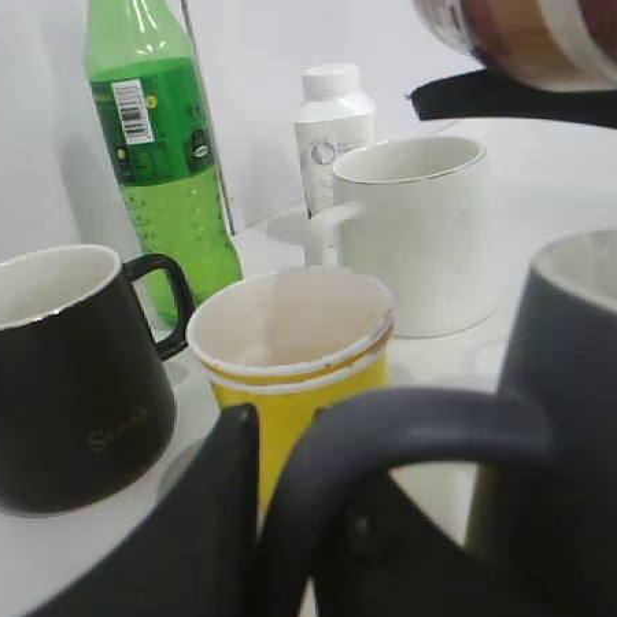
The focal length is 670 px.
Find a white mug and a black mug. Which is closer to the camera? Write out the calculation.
White mug: pixel (412, 210), depth: about 33.5 cm
Black mug: pixel (52, 357), depth: about 26.1 cm
Compare the depths: 26.1 < 33.5
Closer: black mug
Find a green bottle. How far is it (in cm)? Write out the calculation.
Location: (140, 55)
Opposite edges: (108, 143), (208, 120)
Size in the image = sqrt((208 - 108)^2 + (143 - 120)^2) = 103 px
Actual size: about 5.8 cm
Depth = focal length * actual size / size in the image = 670 * 5.8 / 103 = 37.7 cm
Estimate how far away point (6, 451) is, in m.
0.274
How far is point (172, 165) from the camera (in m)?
0.377
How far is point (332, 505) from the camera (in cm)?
8.5
